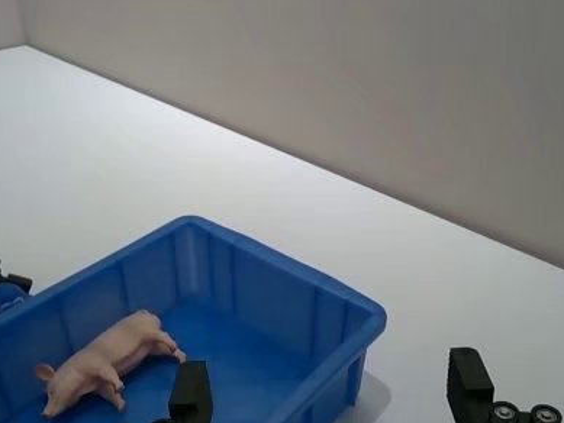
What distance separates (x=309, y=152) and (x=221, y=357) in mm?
328

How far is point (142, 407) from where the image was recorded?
36.7 cm

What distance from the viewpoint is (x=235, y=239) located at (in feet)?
1.347

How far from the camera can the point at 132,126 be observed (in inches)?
28.75

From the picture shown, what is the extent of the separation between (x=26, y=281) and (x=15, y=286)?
0.030m

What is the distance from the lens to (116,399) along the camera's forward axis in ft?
1.185

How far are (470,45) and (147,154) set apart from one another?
0.375m

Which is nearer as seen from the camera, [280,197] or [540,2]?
[540,2]

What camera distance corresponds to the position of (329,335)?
0.378m

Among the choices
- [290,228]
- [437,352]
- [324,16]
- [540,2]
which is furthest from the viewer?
[324,16]

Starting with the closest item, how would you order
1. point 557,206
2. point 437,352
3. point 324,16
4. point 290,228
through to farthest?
point 437,352 < point 557,206 < point 290,228 < point 324,16

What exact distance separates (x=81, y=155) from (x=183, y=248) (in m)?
0.294

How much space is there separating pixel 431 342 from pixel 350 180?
0.831 ft

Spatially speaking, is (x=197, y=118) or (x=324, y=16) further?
(x=197, y=118)

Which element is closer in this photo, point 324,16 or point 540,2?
point 540,2

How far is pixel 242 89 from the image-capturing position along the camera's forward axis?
71.0cm

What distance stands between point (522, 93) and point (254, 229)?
27.0cm

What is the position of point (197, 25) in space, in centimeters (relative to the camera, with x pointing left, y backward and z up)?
(10.3, -72.0, 23.1)

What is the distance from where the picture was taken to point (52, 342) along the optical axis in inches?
14.38

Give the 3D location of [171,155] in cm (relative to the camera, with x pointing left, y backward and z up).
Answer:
(12.7, -67.2, 6.4)

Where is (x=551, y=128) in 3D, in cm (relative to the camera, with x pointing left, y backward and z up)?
(-22.9, -47.4, 7.1)

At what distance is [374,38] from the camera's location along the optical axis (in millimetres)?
562

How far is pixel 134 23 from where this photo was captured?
0.810 meters
